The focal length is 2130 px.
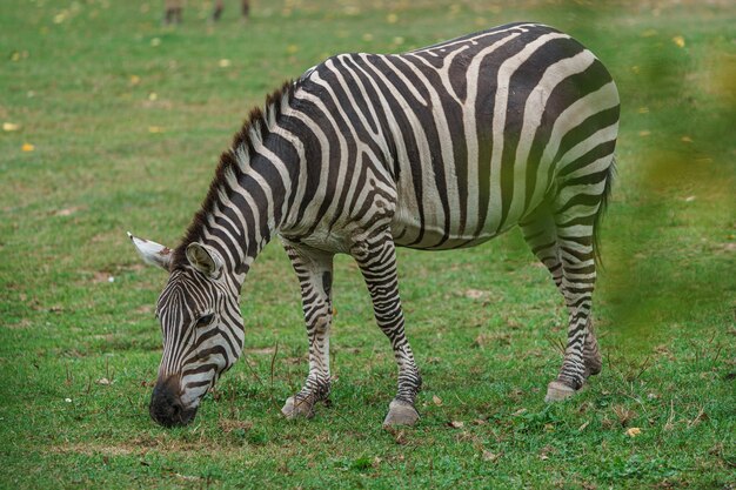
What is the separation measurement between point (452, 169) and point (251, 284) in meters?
7.78

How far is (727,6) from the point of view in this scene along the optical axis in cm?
573

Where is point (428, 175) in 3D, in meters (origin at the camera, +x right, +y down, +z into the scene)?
(0.35, -0.40, 12.30)

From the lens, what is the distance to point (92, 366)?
15.3 meters

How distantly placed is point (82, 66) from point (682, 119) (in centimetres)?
3848

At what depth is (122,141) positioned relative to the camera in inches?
1230

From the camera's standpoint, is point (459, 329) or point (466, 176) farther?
point (459, 329)

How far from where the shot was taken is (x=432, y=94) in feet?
40.7

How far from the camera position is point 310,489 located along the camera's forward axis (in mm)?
10070

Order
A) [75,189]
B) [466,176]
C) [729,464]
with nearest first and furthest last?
[729,464], [466,176], [75,189]

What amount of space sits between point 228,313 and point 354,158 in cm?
118

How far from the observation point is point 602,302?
3.52 meters

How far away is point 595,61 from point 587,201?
9.80m

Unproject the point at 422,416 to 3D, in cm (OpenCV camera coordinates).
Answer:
(32, 99, 1228)

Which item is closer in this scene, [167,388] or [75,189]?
[167,388]

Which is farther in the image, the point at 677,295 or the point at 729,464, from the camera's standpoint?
the point at 729,464

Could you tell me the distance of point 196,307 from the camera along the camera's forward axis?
10836 mm

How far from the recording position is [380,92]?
12.2m

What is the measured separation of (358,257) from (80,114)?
2325 centimetres

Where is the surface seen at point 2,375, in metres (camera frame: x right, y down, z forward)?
(-2.54, 0.91, 14.80)

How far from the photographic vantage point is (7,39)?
150 feet

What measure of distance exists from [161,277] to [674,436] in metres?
10.4

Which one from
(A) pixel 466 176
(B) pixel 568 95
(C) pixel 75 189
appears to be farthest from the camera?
(C) pixel 75 189
